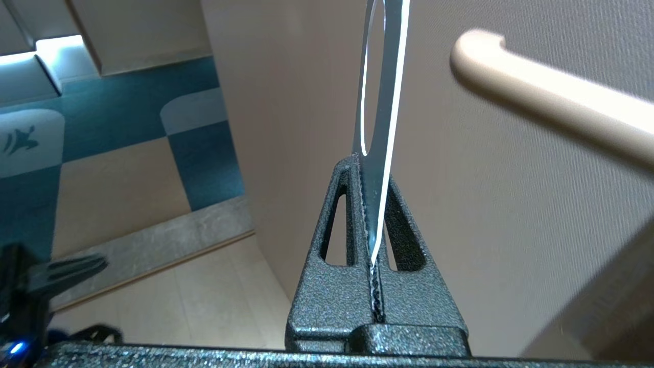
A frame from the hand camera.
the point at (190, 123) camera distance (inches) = 78.9
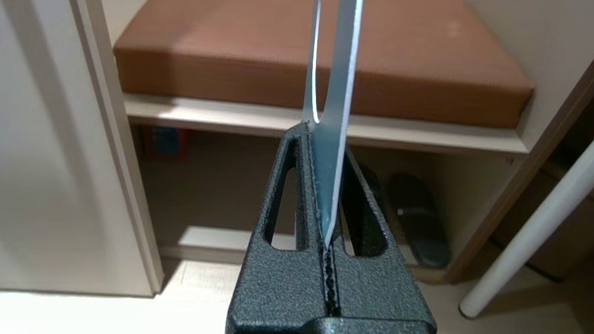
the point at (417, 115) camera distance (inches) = 25.6
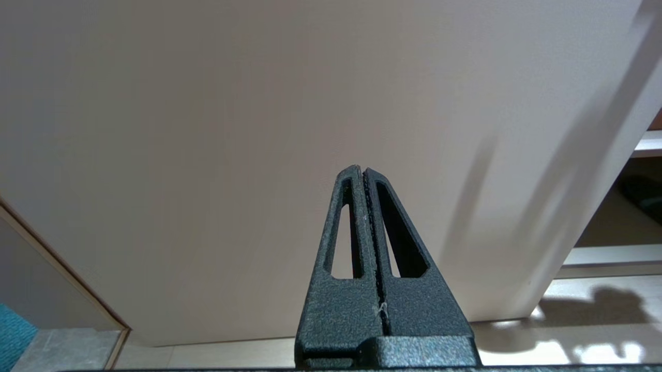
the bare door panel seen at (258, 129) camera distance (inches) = 17.5
